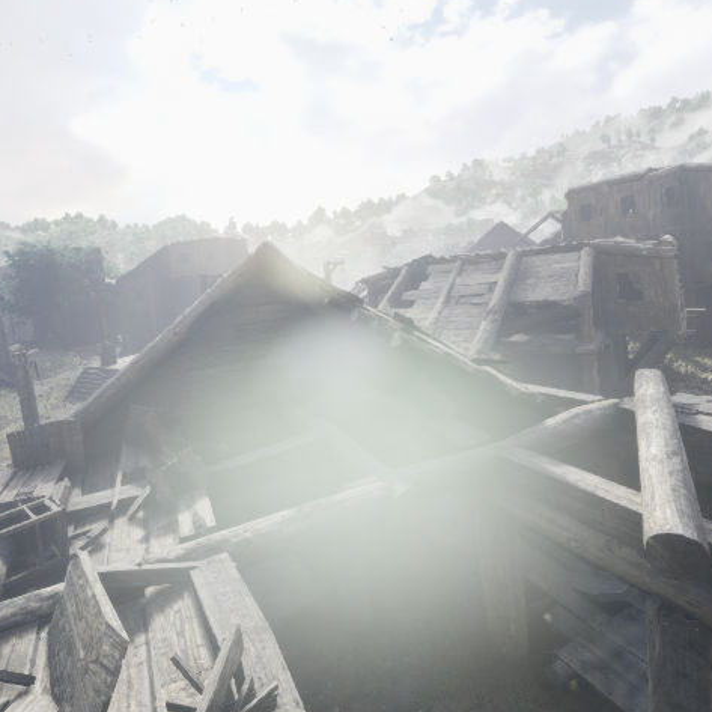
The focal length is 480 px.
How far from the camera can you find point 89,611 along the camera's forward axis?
3.38 metres

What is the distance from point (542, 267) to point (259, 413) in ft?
39.9

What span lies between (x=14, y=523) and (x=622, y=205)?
27468 millimetres

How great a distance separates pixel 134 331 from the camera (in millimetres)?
47158

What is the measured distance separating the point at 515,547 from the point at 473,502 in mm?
917

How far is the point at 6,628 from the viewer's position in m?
4.19

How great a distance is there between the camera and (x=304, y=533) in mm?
5385

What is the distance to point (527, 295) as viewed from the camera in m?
16.2

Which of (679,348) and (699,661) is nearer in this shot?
(699,661)

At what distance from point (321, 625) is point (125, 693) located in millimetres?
5857

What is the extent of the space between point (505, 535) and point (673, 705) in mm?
2256

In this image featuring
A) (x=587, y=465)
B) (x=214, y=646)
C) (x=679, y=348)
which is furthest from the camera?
(x=679, y=348)

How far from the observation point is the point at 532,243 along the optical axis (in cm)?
5223

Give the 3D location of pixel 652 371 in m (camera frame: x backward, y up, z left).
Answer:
(-8.13, -0.19, -4.73)

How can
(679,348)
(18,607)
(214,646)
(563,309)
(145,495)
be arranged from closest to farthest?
1. (214,646)
2. (18,607)
3. (145,495)
4. (563,309)
5. (679,348)

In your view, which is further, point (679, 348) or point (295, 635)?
point (679, 348)

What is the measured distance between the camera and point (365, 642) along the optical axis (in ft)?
27.6

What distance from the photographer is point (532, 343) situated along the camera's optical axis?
648 inches

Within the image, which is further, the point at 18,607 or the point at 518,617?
the point at 518,617

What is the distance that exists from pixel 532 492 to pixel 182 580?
4.12m

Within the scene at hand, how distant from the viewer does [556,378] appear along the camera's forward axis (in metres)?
18.6

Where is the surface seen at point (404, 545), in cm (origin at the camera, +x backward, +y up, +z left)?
(-960, -351, -87)

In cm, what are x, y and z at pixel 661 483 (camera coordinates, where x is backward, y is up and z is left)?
(-485, -116, -283)
